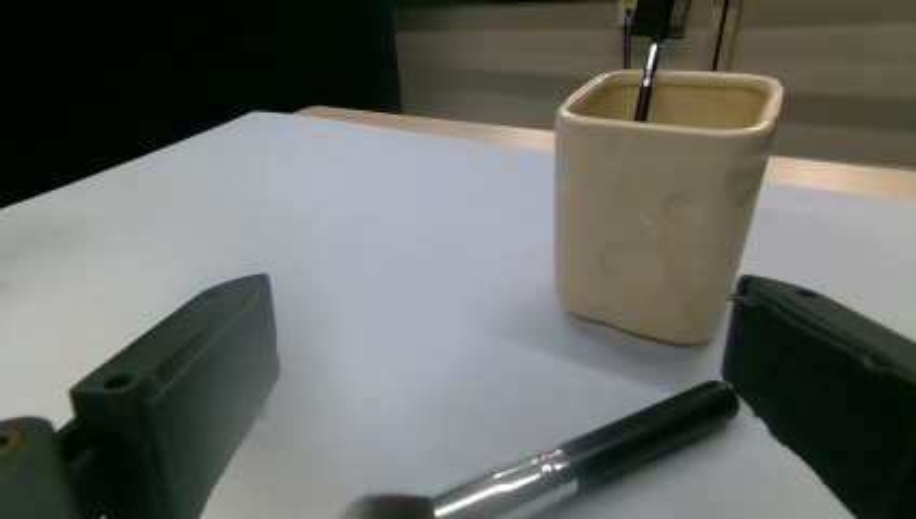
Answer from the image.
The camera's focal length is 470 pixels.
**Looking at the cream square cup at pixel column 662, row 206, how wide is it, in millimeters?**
It measures about 79 millimeters.

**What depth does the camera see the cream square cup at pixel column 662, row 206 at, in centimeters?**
That's 18.5 centimeters.

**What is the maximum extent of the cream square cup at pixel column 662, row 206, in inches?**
I make the cream square cup at pixel column 662, row 206 about 5.0 inches.

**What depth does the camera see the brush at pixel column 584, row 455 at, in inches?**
I'd say 6.7 inches.

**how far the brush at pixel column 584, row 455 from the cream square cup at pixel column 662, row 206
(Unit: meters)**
It comes to 0.100 meters.

